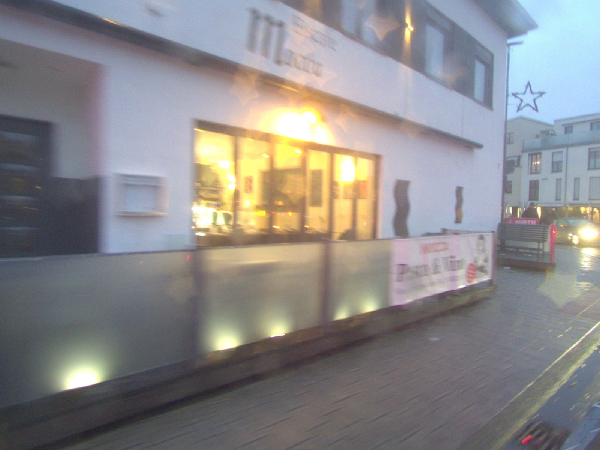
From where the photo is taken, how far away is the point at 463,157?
10477 millimetres

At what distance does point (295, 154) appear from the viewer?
10946 millimetres

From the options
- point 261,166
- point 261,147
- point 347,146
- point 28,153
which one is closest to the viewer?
point 28,153

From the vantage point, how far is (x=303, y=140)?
6.44 metres

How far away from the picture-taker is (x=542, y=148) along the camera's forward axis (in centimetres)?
4460

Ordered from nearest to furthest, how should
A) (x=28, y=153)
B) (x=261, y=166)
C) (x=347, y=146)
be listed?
1. (x=28, y=153)
2. (x=347, y=146)
3. (x=261, y=166)

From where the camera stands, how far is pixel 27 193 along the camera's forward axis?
4.88 m

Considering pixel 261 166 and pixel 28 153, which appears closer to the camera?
pixel 28 153

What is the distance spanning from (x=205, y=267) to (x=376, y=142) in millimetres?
4495

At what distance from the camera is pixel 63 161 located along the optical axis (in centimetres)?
504

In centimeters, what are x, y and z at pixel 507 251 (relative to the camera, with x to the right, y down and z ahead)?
(634, 78, 1124)

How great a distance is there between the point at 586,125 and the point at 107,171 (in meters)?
52.1

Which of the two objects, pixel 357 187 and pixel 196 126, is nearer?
pixel 196 126

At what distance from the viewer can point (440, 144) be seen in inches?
374

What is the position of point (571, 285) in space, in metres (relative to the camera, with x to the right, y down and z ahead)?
(5.59, 1.21, 7.56)

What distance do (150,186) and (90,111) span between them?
133 centimetres

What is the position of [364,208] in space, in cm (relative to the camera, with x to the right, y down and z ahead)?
(158, -38, 899)

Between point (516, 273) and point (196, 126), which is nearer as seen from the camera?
point (196, 126)

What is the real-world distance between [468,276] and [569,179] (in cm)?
4634

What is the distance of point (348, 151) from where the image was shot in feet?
24.0

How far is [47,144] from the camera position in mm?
4930

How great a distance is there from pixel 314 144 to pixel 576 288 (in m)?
5.97

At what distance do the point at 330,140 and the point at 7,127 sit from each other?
473cm
